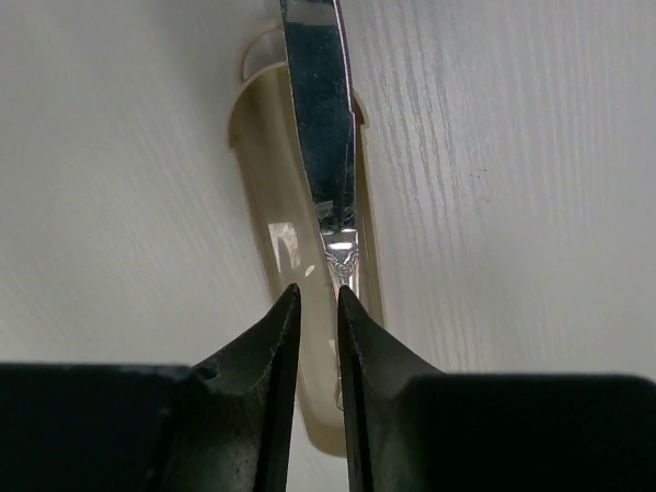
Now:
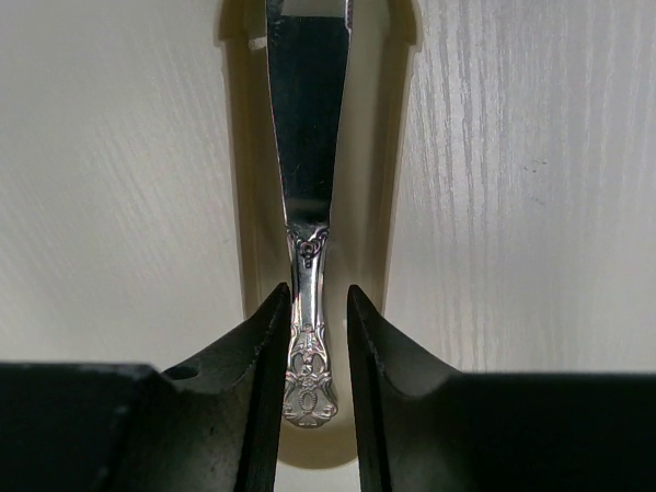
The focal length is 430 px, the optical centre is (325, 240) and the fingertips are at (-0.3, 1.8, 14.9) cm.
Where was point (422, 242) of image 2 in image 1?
[400, 242]
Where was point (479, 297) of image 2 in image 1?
[453, 295]
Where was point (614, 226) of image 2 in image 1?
[546, 214]
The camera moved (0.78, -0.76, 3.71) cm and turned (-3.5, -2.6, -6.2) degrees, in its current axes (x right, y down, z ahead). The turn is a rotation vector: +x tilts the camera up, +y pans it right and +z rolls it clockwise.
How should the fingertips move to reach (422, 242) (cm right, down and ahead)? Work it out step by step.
Match in image 1: (400, 242)
Lens distortion: small
Without the rotation = (400, 242) rotated by (3.5, 2.6, 6.2) degrees = (421, 225)
Parallax in y = 225 - 242 = -17 px
Pixels from centre = 225 - 240 = -15 px
Depth = (focal length * move down - pixels from centre * move ahead) / parallax = (430 * (-0.76) - (-15) * 3.71) / (-17) = (-326.8 - (-55.65)) / (-17) = -271.15 / (-17) = 15.9 cm
Right of the camera = (x - centre x) * depth / focal length = (422 - 325) * 15.9 / 430 = 3.6 cm
Down from the camera = (y - centre y) * depth / focal length = (242 - 240) * 15.9 / 430 = 0.1 cm
Offset = (right, down, depth) - fingertips = (3.6, 0.1, 15.9) - (-0.3, 1.8, 14.9) = (3.9, -1.7, 1.0) cm
Would closing now pinch that exact spot? no
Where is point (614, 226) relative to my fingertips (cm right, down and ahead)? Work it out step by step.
Match in image 1: (546, 214)
Lens distortion: small
Without the rotation = (546, 214) rotated by (3.5, 2.6, 6.2) degrees = (575, 212)
Parallax in x = 575 - 614 = -39 px
Pixels from centre = 575 - 325 = 250 px
Depth = (focal length * move right - pixels from centre * move ahead) / parallax = (430 * 0.78 - 250 * 3.71) / (-39) = (335.4 - 927.5) / (-39) = -592.1 / (-39) = 15.2 cm
Right of the camera = (x - centre x) * depth / focal length = (614 - 325) * 15.2 / 430 = 10.2 cm
Down from the camera = (y - centre y) * depth / focal length = (226 - 240) * 15.2 / 430 = -0.5 cm
Offset = (right, down, depth) - fingertips = (10.2, -0.5, 15.2) - (-0.3, 1.8, 14.9) = (10.5, -2.3, 0.3) cm
Would closing now pinch that exact spot? no
